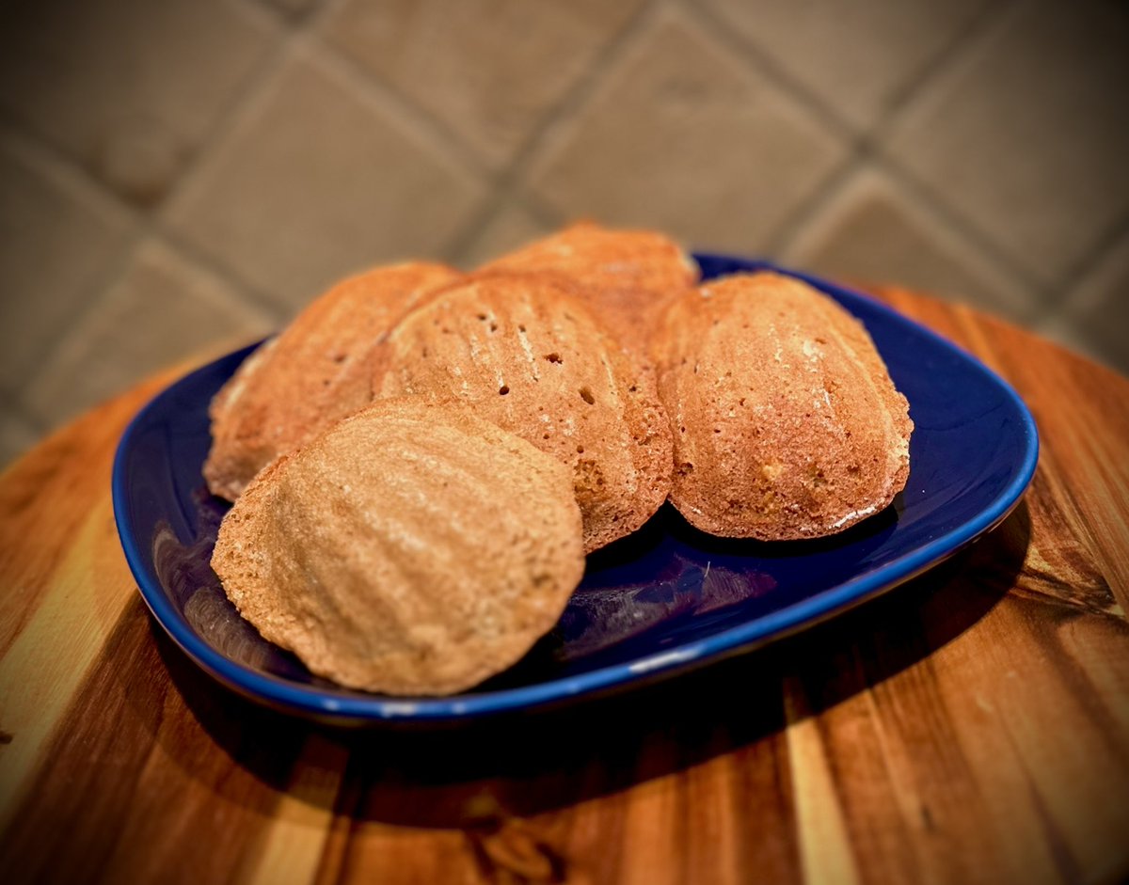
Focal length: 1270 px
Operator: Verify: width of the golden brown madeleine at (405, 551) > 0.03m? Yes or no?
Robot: yes
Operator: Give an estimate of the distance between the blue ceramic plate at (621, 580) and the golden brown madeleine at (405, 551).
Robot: around 0.047m
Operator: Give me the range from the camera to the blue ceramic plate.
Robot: around 0.254m
